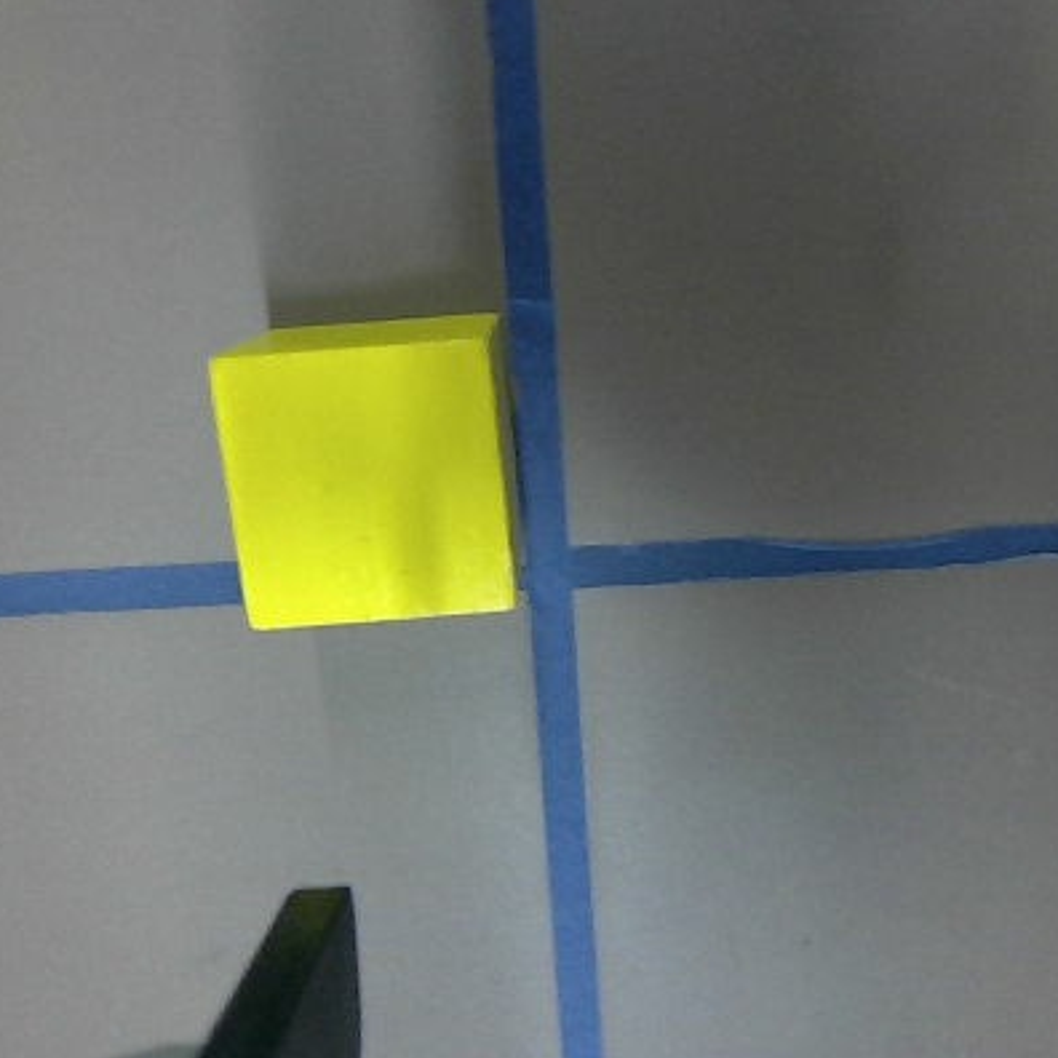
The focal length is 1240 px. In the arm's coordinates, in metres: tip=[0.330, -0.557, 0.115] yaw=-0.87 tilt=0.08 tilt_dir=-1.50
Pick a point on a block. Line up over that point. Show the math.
Block: pixel (364, 434)
Spot straight below the gripper: (651, 626)
Offset right in the image: about -0.054 m
Offset up in the image: about 0.054 m
Image right, in the arm's axes = (cos(yaw), sin(yaw)) = (cos(-0.87), sin(-0.87)) = (0.645, -0.764)
Image up, in the arm's axes = (-sin(yaw), cos(yaw)) = (0.764, 0.645)
Move = offset right * image right + offset up * image up = -0.054 * (0.645, -0.764) + 0.054 * (0.764, 0.645) = (0.006, 0.076) m
Target = tip + move = (0.330, -0.557) + (0.006, 0.076) = (0.336, -0.481) m
Length of the move = sqrt(0.006^2 + 0.076^2) = 0.076 m
Lined up before moving (within 0.02 m)? 0.076 >= 0.02, so no
